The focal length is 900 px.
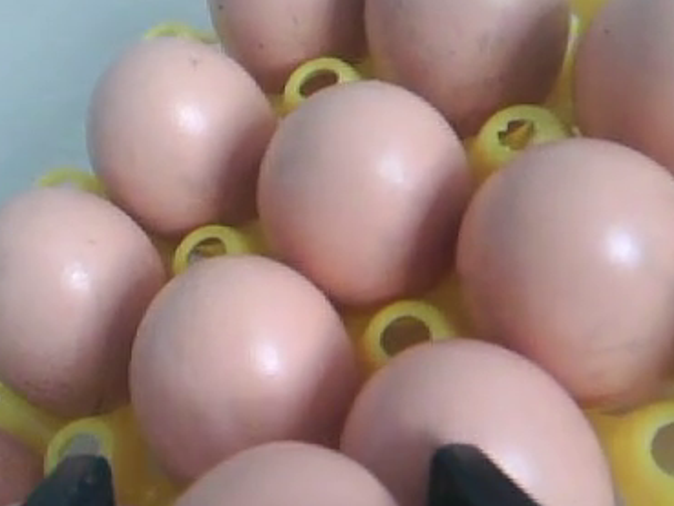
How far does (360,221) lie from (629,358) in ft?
0.16

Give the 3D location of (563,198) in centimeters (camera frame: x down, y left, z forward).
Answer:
(-0.8, -3.4, 13.9)

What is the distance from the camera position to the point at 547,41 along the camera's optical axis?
0.590 ft

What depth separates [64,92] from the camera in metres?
0.28

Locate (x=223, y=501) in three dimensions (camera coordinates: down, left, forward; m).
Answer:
(0.028, 0.013, 0.100)

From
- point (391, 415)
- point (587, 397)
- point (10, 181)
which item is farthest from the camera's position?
point (10, 181)

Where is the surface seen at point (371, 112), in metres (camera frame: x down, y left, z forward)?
(-0.025, -0.006, 0.160)

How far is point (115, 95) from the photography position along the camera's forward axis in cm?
18.0

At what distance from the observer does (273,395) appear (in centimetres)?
14.3

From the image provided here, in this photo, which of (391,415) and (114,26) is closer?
(391,415)

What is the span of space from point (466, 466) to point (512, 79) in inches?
3.71

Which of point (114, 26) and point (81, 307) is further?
point (114, 26)

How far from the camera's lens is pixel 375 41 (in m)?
0.19

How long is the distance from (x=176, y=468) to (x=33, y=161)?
151 mm

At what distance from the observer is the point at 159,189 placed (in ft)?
0.60

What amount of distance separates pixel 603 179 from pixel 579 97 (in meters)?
0.03

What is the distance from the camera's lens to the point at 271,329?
0.478ft

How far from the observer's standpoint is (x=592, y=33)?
16.5 centimetres

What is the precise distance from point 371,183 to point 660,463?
63 millimetres

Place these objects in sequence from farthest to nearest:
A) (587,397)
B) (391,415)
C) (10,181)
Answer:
(10,181), (587,397), (391,415)

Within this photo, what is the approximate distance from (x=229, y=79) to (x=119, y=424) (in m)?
0.07

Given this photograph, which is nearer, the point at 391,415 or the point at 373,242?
the point at 391,415

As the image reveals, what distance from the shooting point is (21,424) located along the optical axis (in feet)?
0.60
